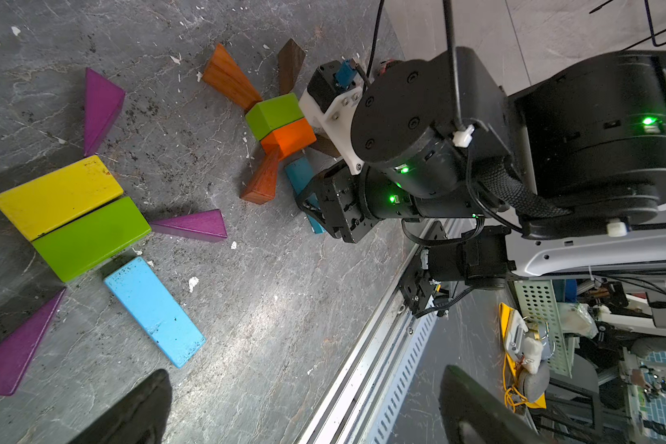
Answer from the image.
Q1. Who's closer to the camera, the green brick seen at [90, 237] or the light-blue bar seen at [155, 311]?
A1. Looks like the green brick.

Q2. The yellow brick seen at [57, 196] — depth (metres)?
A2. It's 0.174 metres away.

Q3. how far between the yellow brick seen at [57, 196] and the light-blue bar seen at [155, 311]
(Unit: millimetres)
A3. Roughly 97 millimetres in a straight line.

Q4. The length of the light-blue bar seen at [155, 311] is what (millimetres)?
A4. 85 millimetres, roughly.

